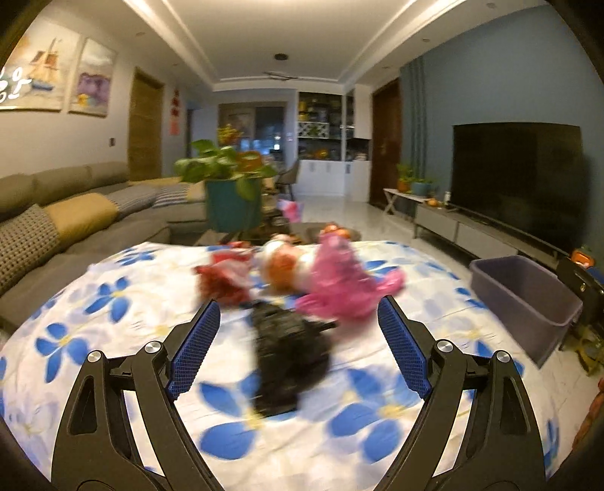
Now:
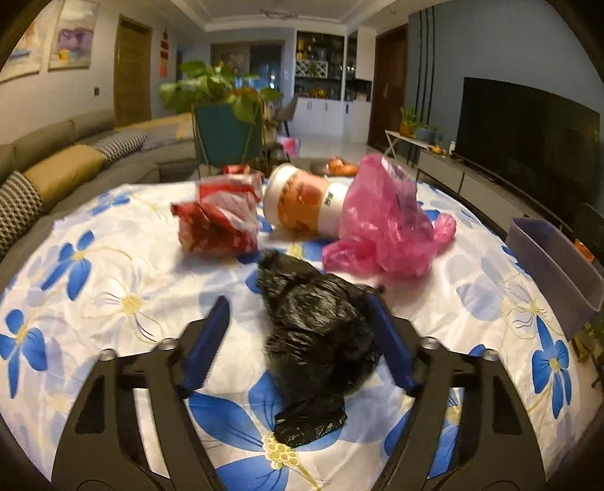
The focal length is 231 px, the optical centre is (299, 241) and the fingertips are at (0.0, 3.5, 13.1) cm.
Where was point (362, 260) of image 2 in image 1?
[323, 306]
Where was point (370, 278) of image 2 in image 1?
[330, 318]
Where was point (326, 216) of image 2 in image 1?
[301, 277]
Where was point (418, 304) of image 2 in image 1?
[362, 336]
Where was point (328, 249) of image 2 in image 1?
[301, 299]
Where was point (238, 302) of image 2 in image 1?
[236, 332]
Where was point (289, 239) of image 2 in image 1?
[277, 294]
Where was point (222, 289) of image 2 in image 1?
[225, 324]
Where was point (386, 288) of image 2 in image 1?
[340, 325]
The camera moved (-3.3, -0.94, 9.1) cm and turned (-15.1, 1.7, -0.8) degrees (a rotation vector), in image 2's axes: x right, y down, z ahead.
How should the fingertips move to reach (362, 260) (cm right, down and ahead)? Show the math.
Same point in image 1: (323, 306)
Lens distortion: small
With the camera's turn undone = (323, 306) rotated by (15.1, -1.7, 0.8) degrees = (315, 244)
Disparity in x = 315 − 362 = -47 px
Pixels from centre = 315 − 299 = 16 px
Depth = (focal length × move right − pixels from centre × move ahead) / disparity = (231 × (-3.3) − 16 × 9.1) / (-47) = (-762.3 − 145.6) / (-47) = -907.9 / (-47) = 19.3 cm
Right of the camera = (x − centre x) × depth / focal length = (362 − 299) × 19.3 / 231 = 5.3 cm
Down from the camera = (y − centre y) × depth / focal length = (260 − 241) × 19.3 / 231 = 1.6 cm
Offset = (right, down, depth) − fingertips = (5.3, 1.6, 19.3) − (0.0, 3.5, 13.1) = (5.3, -1.9, 6.2) cm
Is that point where the fingertips would close? no
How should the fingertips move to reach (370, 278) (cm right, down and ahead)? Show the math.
Same point in image 1: (330, 318)
Lens distortion: small
With the camera's turn undone = (330, 318) rotated by (15.1, -1.7, 0.8) degrees = (321, 255)
Disparity in x = 321 − 370 = -49 px
Pixels from centre = 321 − 299 = 22 px
Depth = (focal length × move right − pixels from centre × move ahead) / disparity = (231 × (-3.3) − 22 × 9.1) / (-49) = (-762.3 − 200.2) / (-49) = -962.5 / (-49) = 19.6 cm
Right of the camera ≈ 6.2 cm
Down from the camera ≈ 3.2 cm
Offset = (right, down, depth) − fingertips = (6.2, 3.2, 19.6) − (0.0, 3.5, 13.1) = (6.2, -0.3, 6.5) cm
Is that point where the fingertips would close? no
